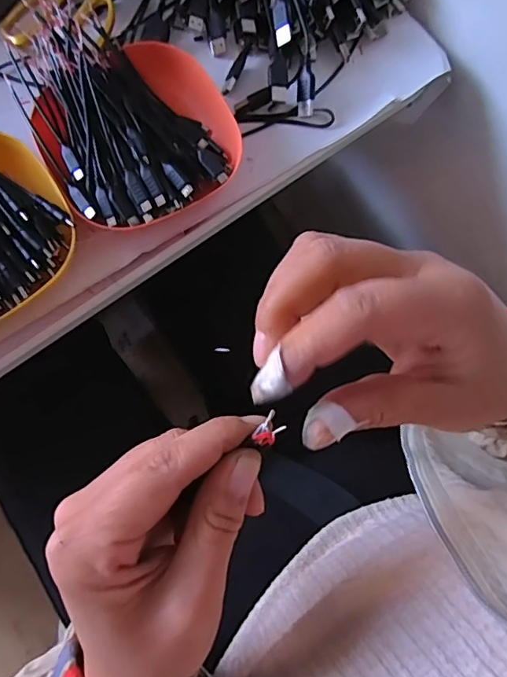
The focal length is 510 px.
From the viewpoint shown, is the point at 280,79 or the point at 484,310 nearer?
the point at 484,310

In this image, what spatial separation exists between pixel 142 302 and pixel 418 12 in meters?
0.369

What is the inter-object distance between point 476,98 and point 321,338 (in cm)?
40.2

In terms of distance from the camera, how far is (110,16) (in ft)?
1.331

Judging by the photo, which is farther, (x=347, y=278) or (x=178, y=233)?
(x=178, y=233)

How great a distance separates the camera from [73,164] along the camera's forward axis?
1.171ft

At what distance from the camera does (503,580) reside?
22.3 centimetres

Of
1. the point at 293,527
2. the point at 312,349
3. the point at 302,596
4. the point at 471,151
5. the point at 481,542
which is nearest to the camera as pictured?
the point at 312,349

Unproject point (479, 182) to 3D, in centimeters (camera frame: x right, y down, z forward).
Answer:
(22.5, -15.6, 52.2)

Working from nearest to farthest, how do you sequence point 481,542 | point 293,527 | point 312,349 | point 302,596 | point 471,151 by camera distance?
point 312,349 → point 481,542 → point 302,596 → point 293,527 → point 471,151

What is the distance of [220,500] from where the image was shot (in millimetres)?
193

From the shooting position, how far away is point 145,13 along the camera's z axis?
0.424m

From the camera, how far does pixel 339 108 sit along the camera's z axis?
42.4 cm

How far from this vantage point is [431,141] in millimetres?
537

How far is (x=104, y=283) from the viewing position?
1.208 ft

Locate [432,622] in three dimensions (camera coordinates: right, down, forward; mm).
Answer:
(76, 121, 226)

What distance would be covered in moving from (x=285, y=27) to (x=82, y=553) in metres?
0.397

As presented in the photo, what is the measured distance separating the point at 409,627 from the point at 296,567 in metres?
0.113

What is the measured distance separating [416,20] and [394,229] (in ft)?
0.906

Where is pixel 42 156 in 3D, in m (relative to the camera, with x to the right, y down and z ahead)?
(-0.152, -0.131, 0.356)

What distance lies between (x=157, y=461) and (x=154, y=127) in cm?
26.8

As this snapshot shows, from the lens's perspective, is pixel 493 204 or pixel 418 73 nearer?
pixel 418 73

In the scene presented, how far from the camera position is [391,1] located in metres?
0.439
